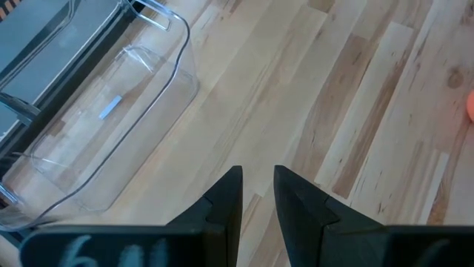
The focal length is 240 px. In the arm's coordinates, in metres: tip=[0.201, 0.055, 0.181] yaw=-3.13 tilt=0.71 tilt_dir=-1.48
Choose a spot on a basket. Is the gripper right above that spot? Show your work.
Basket: pixel (111, 119)
Going straight down, the gripper lands at: (257, 208)
Gap right in the image ~ -0.205 m
Gap up in the image ~ 0.121 m
Image right, in the arm's axes = (cos(yaw), sin(yaw)) = (cos(-3.13), sin(-3.13)) = (-1.000, -0.012)
Image up, in the arm's axes = (-sin(yaw), cos(yaw)) = (0.012, -1.000)
Move = gap right * image right + gap up * image up = -0.205 * (-1.000, -0.012) + 0.121 * (0.012, -1.000) = (0.206, -0.119) m
Goal = tip + move = (0.201, 0.055) + (0.206, -0.119) = (0.407, -0.064) m
Distance to move = sqrt(0.206**2 + (-0.119)**2) = 0.238 m
Lined up (within 0.02 m)? 0.238 >= 0.02, so no
